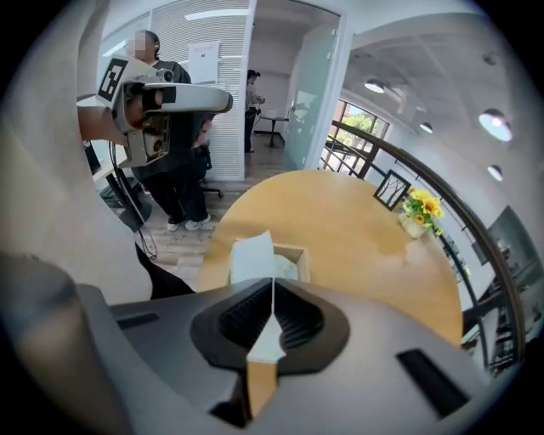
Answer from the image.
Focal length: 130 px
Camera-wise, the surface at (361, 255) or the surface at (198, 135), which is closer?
the surface at (198, 135)
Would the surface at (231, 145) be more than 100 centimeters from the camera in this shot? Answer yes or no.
yes
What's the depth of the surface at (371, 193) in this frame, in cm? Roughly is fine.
approx. 53 centimeters
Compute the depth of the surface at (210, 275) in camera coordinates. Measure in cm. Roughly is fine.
approx. 22 centimeters
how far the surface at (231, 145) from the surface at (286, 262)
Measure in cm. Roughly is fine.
approx. 159 centimeters
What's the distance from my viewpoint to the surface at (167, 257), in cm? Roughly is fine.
approx. 91 centimeters
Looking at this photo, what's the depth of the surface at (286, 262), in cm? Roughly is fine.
approx. 18 centimeters
